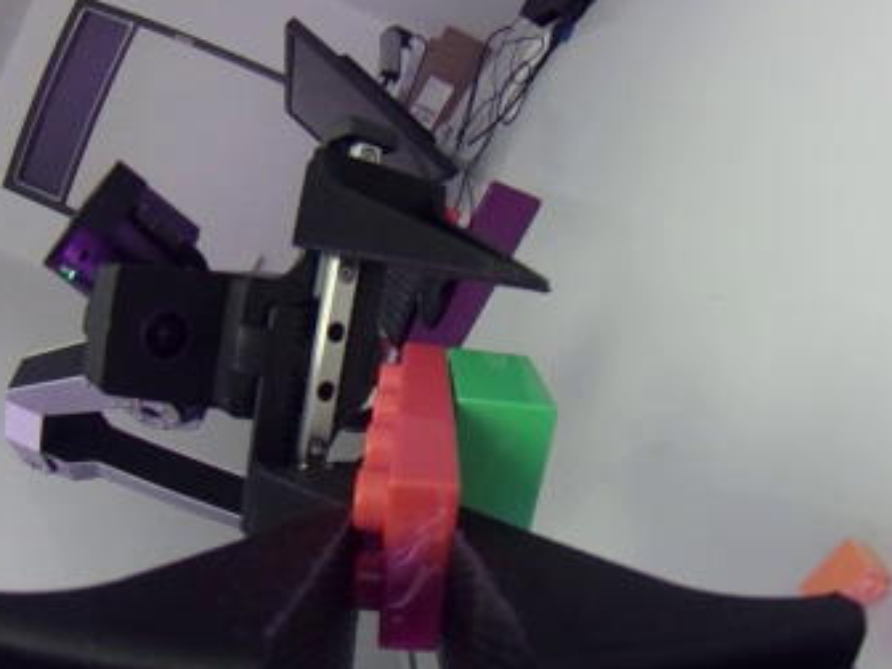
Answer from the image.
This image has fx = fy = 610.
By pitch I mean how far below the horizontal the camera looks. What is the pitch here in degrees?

18 degrees

